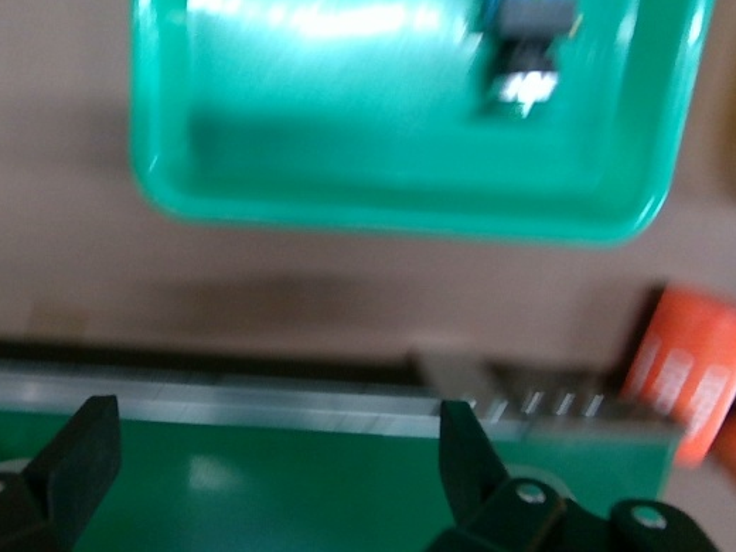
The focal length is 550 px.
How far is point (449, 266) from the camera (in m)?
0.291
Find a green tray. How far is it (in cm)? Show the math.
Pixel: (312, 60)
Opposite edges: (133, 57), (699, 57)
Span in the image = 699 - 133 = 566 px
True span ≈ 25.4 cm
Depth = focal length * true span / span in the image = 550 * 25.4 / 566 = 24.7 cm
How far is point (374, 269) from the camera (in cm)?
28.9
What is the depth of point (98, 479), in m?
0.136
